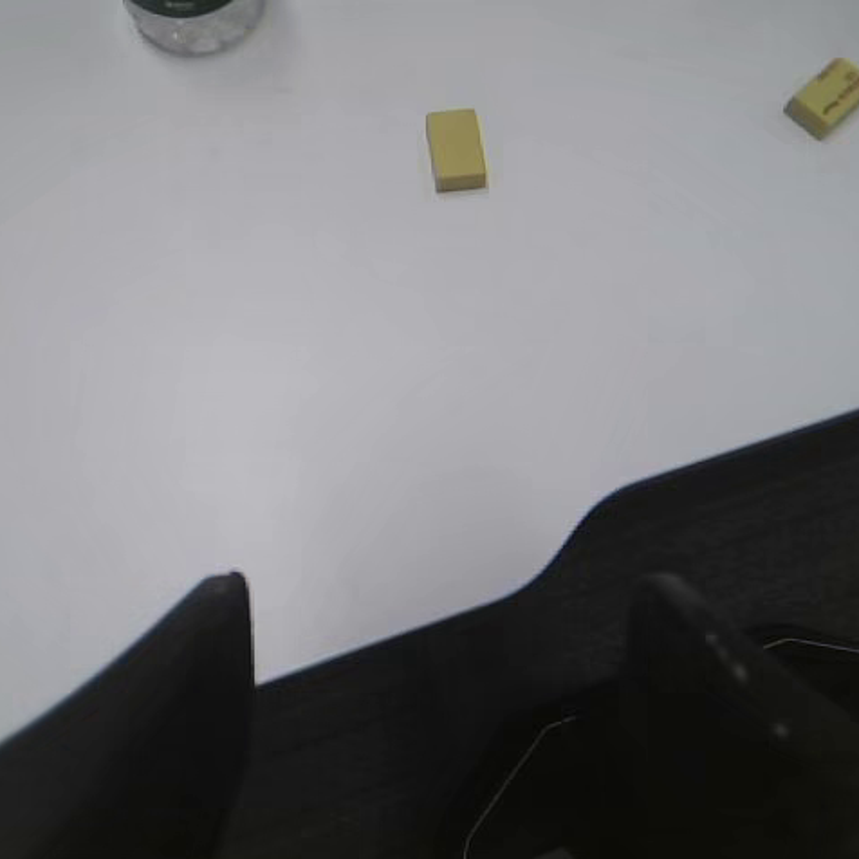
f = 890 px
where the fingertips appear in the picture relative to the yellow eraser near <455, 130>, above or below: below
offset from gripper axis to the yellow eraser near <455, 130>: right by 0.012 m, then up by 0.045 m
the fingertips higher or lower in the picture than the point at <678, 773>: higher
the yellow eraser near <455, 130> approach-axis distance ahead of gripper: 0.289 m
